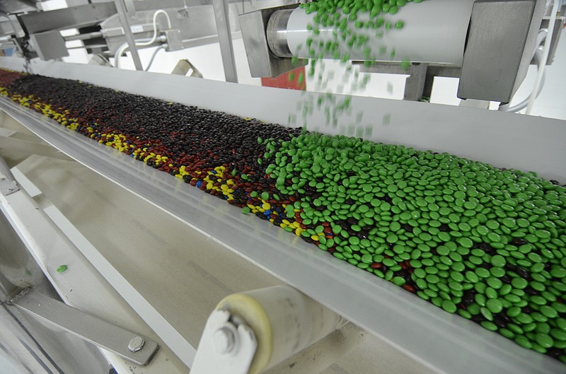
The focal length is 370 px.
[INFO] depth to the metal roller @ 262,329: 333 millimeters.
